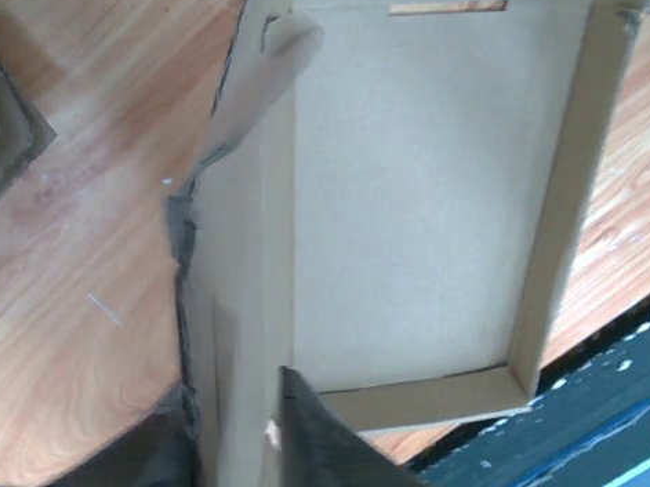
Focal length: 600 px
how much further does the gripper need to advance to be level with the tray seen at <411, 231>
5.0 inches
The gripper needs to line up with the tray seen at <411, 231>; what side-to-side move does that take?
3.1 inches right
